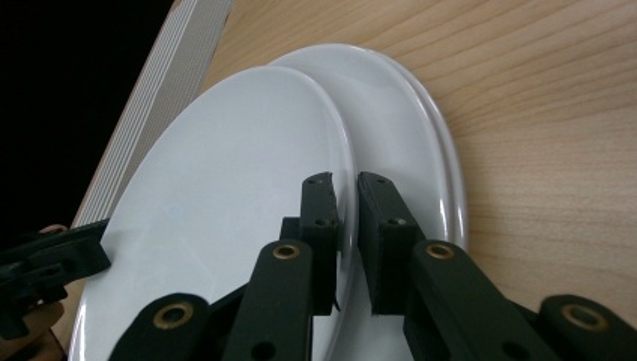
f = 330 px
estimated depth of the point at (214, 169): 20.1 centimetres
estimated depth of the point at (317, 86): 13.6 centimetres
measured depth of the point at (519, 224): 9.3 centimetres
lens-to-point at (289, 170) distance: 16.4 centimetres
the point at (522, 324) distance from lens: 5.0 centimetres
camera depth of the point at (449, 75): 12.9 centimetres
